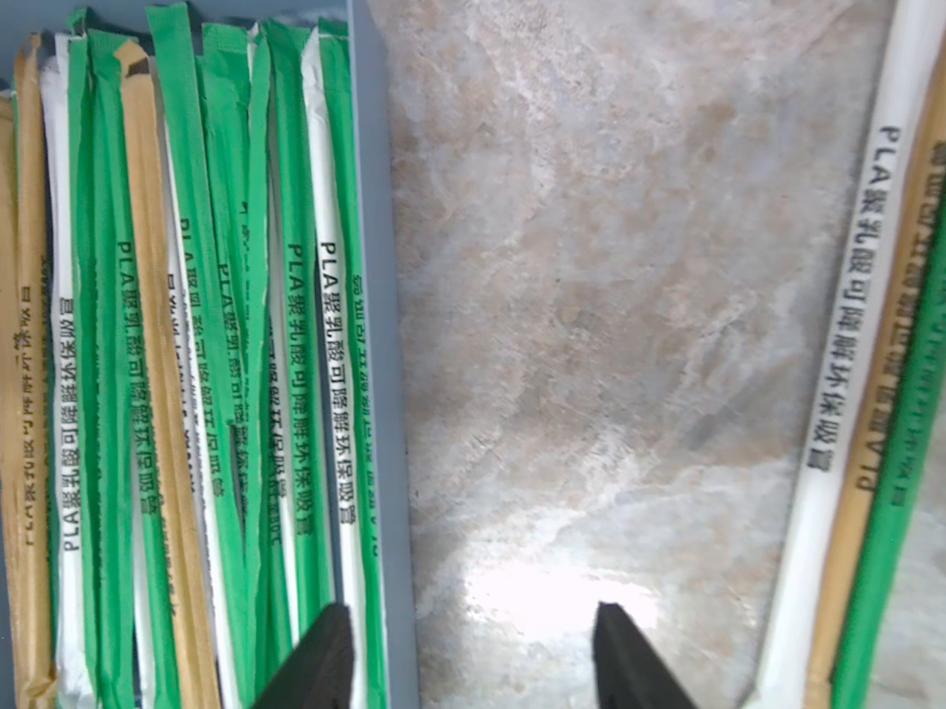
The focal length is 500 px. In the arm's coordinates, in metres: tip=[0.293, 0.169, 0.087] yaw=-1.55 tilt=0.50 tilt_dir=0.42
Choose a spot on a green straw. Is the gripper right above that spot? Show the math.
Green straw: at (927, 346)
Where the gripper would land: (541, 508)
Offset right in the image ~ 0.105 m
Offset up in the image ~ 0.052 m
Image right, in the arm's axes = (cos(yaw), sin(yaw)) = (cos(-1.55), sin(-1.55)) = (0.021, -1.000)
Image up, in the arm's axes = (-sin(yaw), cos(yaw)) = (1.000, 0.021)
Move = offset right * image right + offset up * image up = 0.105 * (0.021, -1.000) + 0.052 * (1.000, 0.021) = (0.054, -0.104) m
Target = tip + move = (0.293, 0.169) + (0.054, -0.104) = (0.347, 0.065) m
Distance to move = sqrt(0.054**2 + (-0.104)**2) = 0.117 m
Lined up (within 0.02 m)? 0.117 >= 0.02, so no
